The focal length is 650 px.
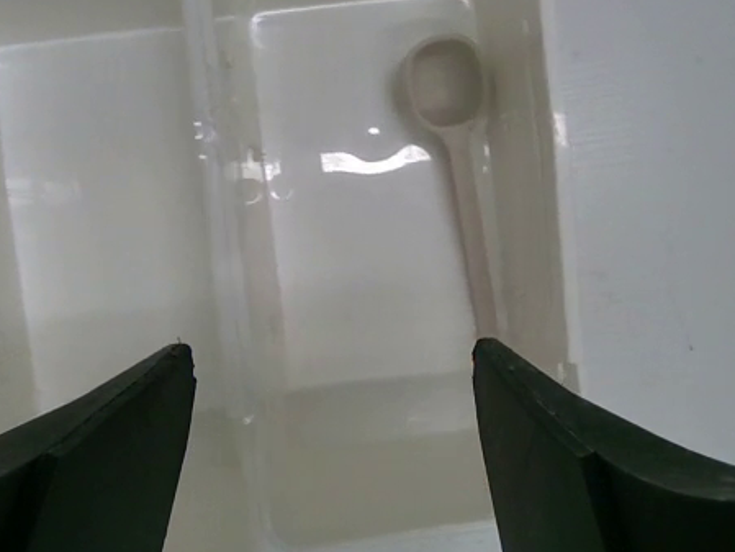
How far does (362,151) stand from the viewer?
0.346 m

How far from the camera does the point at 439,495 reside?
0.301 metres

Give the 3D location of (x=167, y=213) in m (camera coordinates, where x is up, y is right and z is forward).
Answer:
(0.033, -0.106, 0.340)

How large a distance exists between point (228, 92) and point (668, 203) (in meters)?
0.246

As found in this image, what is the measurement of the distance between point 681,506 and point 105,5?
0.327 metres

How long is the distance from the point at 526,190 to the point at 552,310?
0.185 ft

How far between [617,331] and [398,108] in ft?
0.567

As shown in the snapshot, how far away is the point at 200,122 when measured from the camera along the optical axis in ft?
0.820

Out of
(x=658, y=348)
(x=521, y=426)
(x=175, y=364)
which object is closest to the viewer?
(x=521, y=426)

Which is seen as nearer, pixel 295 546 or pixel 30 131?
pixel 295 546

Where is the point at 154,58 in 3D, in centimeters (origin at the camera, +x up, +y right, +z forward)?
(11.4, -11.1, 33.4)

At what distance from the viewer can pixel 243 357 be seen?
0.258 meters

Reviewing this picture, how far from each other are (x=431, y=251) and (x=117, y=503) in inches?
10.48

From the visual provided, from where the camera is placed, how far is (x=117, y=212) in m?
0.339

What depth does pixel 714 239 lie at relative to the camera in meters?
0.362

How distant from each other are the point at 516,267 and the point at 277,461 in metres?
0.151

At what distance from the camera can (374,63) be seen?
0.343 metres

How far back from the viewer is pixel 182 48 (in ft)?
1.095

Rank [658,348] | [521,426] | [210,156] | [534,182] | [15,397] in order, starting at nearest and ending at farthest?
[521,426], [210,156], [534,182], [15,397], [658,348]

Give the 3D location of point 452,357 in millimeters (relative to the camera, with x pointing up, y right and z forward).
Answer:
(-45, 47, 357)

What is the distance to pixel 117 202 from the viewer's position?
0.339 meters

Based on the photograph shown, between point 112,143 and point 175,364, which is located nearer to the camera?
point 175,364

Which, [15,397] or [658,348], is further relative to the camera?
[658,348]
